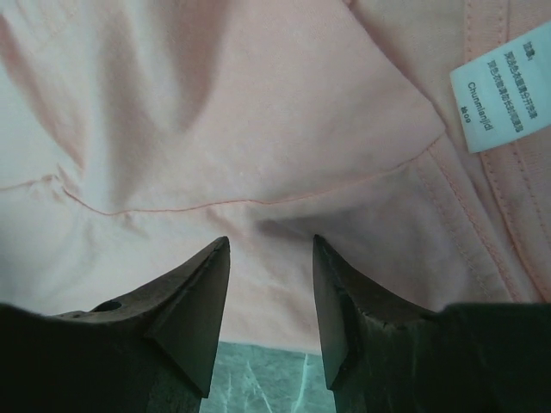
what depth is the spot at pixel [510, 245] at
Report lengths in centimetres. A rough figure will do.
Maybe 12 centimetres.
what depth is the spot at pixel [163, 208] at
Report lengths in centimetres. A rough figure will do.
Maybe 19 centimetres.
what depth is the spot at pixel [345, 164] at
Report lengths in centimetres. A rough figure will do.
Maybe 13 centimetres.
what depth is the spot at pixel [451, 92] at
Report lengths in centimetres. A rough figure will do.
Maybe 10 centimetres.
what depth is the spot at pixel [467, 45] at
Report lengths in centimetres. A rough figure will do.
Maybe 10 centimetres.
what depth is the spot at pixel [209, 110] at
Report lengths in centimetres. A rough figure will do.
Maybe 15 centimetres.
